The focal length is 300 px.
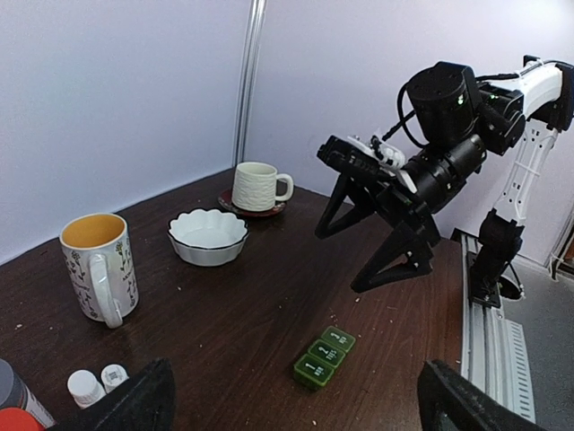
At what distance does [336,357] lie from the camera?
0.323 meters

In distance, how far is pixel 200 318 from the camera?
0.376 metres

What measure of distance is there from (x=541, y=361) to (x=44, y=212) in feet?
3.036

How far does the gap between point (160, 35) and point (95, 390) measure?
2.241 ft

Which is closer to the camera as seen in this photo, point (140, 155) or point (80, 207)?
point (80, 207)

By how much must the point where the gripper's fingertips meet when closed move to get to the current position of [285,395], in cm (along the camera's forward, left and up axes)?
(20.2, 1.1, -13.3)

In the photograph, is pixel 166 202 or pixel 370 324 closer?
pixel 370 324

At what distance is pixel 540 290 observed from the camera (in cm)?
53.6

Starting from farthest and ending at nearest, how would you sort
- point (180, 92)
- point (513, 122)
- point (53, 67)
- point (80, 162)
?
point (180, 92) > point (80, 162) > point (53, 67) > point (513, 122)

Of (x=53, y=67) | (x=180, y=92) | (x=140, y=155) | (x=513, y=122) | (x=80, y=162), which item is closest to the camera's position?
(x=513, y=122)

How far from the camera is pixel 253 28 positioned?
0.790m

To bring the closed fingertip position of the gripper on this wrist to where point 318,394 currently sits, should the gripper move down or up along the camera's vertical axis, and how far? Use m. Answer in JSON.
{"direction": "down", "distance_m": 0.136}

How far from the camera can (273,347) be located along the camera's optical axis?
0.353 meters

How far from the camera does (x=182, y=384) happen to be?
28.2 centimetres

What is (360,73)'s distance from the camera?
2.377 ft

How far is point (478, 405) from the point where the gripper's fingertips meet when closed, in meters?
0.058

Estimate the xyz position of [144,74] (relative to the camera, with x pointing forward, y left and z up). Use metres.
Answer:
(0.557, 0.333, 0.333)

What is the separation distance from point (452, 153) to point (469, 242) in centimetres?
54.9

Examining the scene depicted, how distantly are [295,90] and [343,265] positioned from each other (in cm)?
55.5

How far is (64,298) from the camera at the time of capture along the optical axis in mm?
341

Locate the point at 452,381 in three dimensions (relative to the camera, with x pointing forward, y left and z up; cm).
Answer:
(7.4, -4.7, -4.7)

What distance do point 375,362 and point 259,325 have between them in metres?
0.159

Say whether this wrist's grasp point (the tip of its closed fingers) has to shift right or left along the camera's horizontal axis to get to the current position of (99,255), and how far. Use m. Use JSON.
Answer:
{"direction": "left", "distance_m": 0.215}

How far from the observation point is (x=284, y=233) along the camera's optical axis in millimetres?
607

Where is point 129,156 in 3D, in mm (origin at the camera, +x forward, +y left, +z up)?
(602, 374, 153)

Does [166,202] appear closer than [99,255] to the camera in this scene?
No

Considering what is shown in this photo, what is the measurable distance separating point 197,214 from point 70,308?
0.287m
